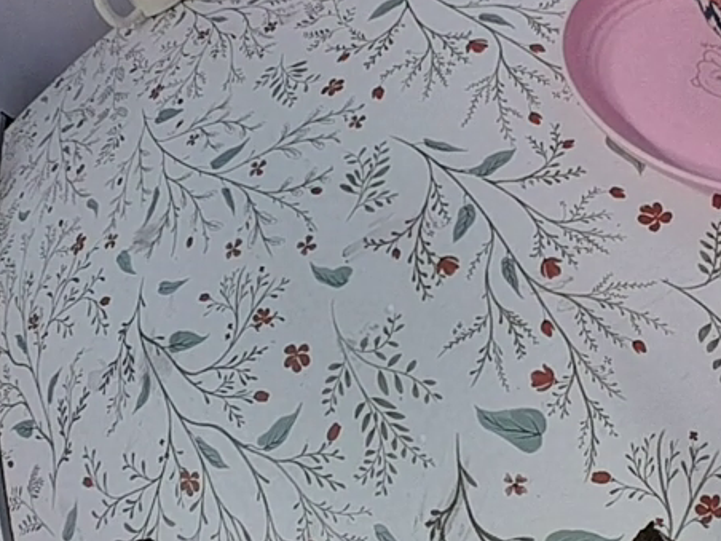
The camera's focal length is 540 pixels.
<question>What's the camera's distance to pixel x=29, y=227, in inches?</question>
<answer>That's 18.8 inches.</answer>
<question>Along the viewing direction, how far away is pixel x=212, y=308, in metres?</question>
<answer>The depth is 0.328 metres.</answer>
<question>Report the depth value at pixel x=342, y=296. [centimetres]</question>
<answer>It's 29.5 centimetres away.</answer>
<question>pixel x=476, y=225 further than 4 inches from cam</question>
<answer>yep</answer>
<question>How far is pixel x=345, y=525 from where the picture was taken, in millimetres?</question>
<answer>About 238 millimetres.</answer>
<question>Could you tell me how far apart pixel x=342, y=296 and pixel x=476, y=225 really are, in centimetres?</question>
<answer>Around 8.1 centimetres.</answer>
